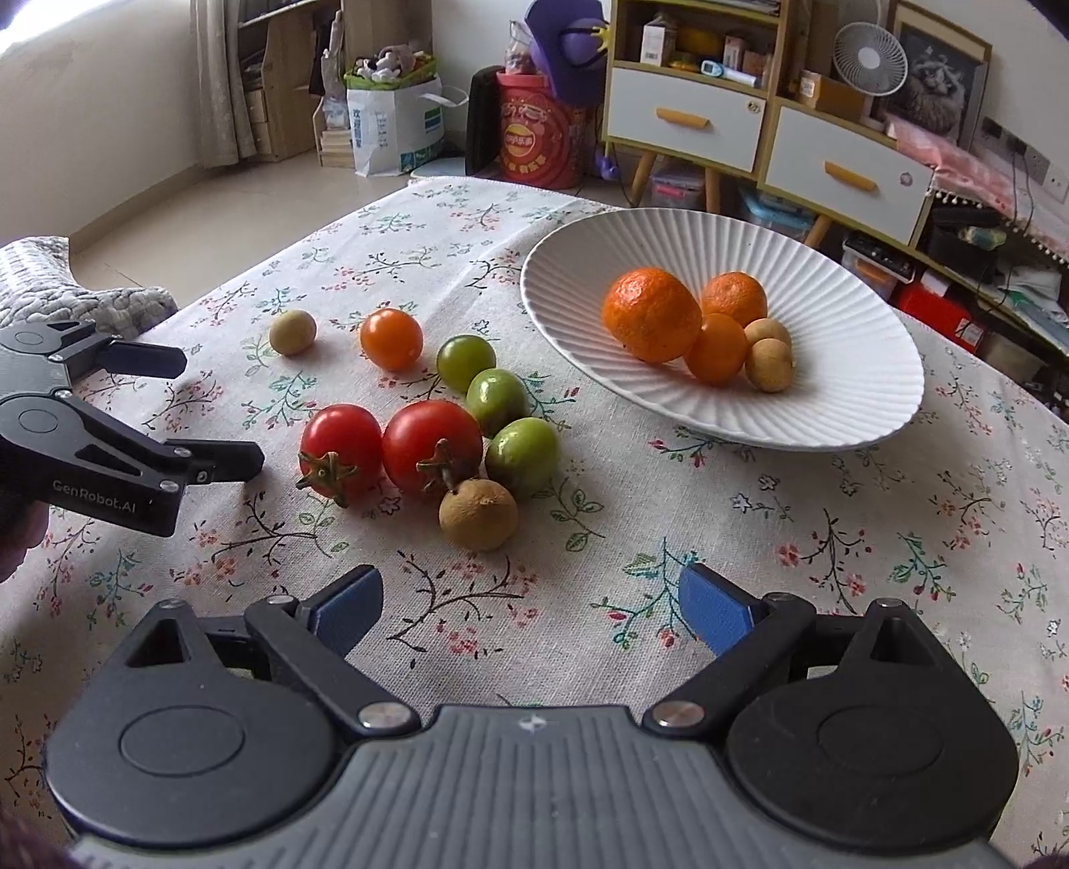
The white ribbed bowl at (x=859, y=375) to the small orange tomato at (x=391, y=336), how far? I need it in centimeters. 23.2
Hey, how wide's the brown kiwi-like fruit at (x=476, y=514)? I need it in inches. 1.1
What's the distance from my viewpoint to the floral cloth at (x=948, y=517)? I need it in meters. 0.184
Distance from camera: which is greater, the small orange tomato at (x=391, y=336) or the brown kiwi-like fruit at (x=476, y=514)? small orange tomato
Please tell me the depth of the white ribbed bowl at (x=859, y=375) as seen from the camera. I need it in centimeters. 20.6
